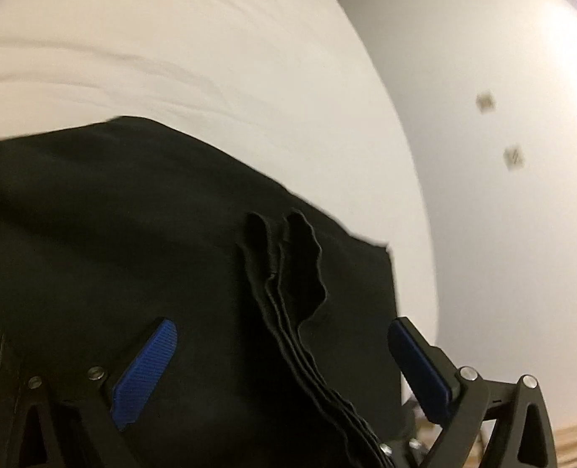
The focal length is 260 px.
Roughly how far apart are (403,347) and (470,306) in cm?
121.3

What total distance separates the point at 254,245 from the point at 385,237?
0.222 m

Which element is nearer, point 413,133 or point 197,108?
point 197,108

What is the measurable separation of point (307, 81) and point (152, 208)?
282mm

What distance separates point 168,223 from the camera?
0.443 feet

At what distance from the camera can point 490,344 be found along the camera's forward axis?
849mm

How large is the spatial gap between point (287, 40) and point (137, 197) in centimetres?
33.5

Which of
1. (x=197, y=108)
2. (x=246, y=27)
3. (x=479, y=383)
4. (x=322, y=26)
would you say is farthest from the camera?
(x=322, y=26)

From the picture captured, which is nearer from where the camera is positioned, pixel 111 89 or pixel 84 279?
pixel 84 279

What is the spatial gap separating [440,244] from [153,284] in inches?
49.94

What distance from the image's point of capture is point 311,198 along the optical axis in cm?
24.6

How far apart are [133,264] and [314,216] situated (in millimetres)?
155

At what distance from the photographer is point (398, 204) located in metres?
0.399

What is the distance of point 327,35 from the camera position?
1.415 ft

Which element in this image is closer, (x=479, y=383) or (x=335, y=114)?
(x=479, y=383)

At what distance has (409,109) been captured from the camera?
129.7 cm

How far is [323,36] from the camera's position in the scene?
0.413 meters

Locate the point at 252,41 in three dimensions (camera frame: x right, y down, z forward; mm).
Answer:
(-42, -238, 249)

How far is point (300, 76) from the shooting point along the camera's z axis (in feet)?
0.972

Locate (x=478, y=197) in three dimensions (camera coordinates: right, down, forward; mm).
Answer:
(906, -178, 971)

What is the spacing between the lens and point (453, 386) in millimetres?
58

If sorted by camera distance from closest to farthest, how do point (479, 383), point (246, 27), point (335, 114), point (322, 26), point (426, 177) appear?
point (479, 383)
point (246, 27)
point (335, 114)
point (322, 26)
point (426, 177)

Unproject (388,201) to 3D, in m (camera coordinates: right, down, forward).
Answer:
(0.153, -0.050, 0.370)
